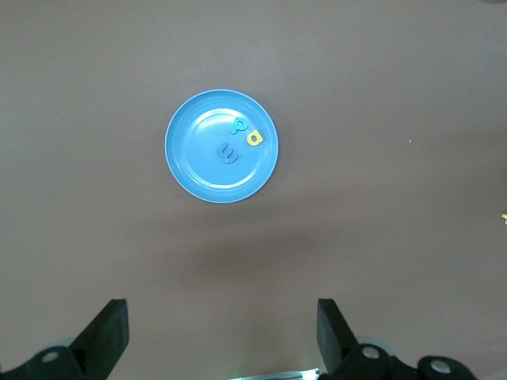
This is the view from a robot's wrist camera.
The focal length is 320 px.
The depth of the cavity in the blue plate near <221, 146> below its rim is 1.7 centimetres.
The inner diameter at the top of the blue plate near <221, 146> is 18.5 centimetres.
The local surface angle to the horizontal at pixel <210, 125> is 1 degree.
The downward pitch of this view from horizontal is 79 degrees.
